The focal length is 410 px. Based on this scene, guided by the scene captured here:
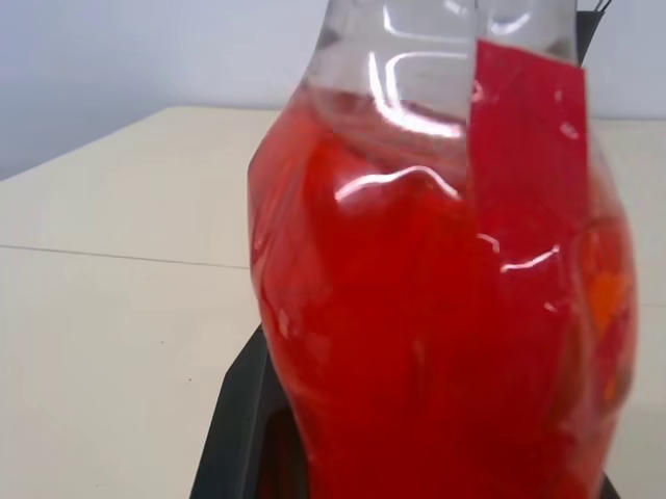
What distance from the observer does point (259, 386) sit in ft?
0.215

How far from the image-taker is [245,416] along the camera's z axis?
0.202 ft

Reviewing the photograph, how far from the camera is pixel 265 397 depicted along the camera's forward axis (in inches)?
2.53

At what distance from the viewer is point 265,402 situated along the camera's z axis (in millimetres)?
64

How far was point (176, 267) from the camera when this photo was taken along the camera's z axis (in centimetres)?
27.1

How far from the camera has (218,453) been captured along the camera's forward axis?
2.28 inches
